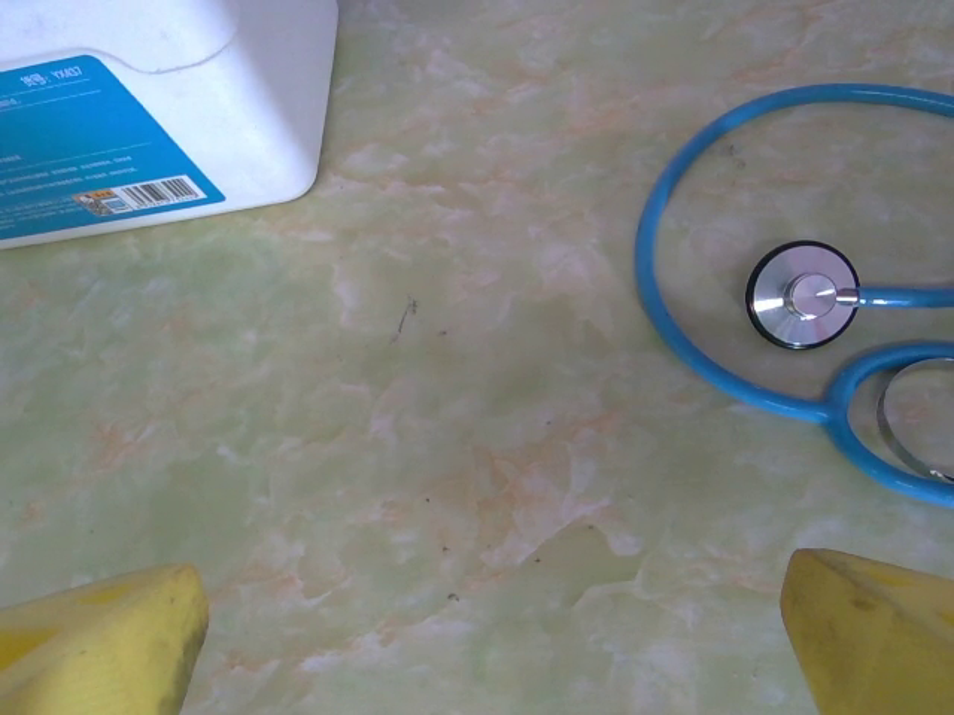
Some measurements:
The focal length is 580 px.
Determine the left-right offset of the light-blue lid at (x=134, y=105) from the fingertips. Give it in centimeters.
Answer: 16.4 centimeters left
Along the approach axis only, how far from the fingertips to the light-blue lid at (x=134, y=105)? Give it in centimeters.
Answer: 22.4 centimeters
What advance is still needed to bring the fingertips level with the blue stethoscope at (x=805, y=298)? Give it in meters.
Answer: 0.157 meters
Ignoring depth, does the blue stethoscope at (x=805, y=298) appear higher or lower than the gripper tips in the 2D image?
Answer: higher
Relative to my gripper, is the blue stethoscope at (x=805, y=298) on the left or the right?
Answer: right
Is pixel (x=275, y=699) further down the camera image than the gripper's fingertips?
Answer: yes
